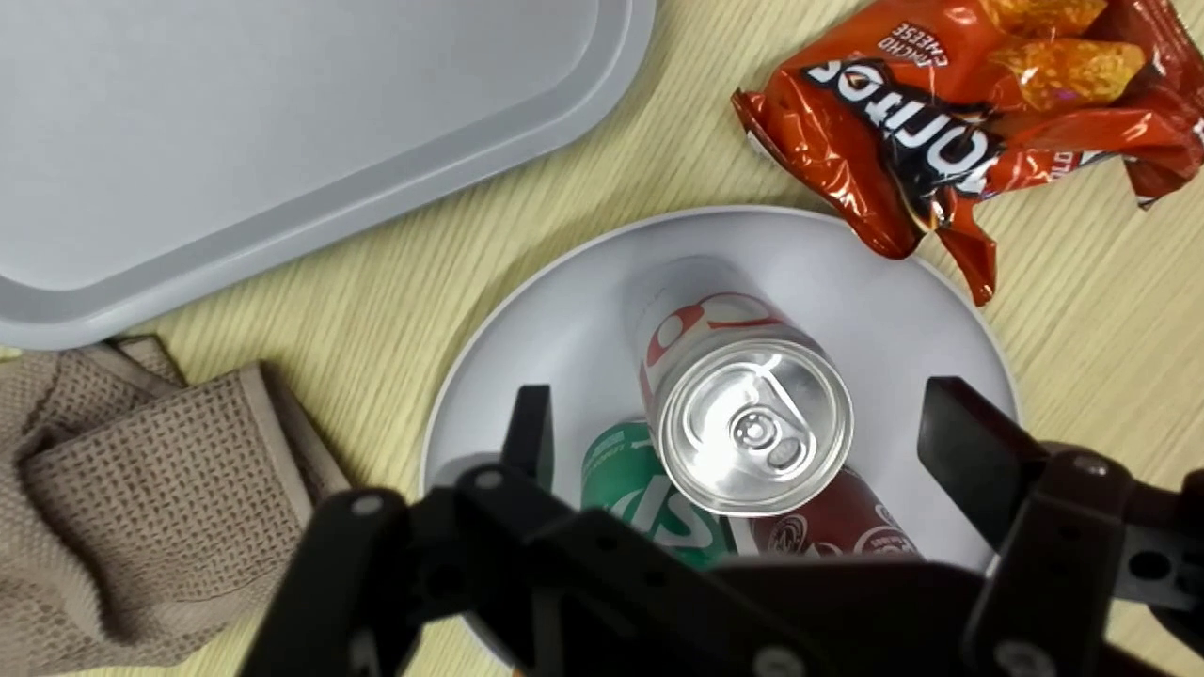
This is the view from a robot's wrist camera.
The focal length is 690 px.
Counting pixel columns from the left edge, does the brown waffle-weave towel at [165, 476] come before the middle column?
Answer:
yes
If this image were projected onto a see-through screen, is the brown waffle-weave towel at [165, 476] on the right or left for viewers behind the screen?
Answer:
right
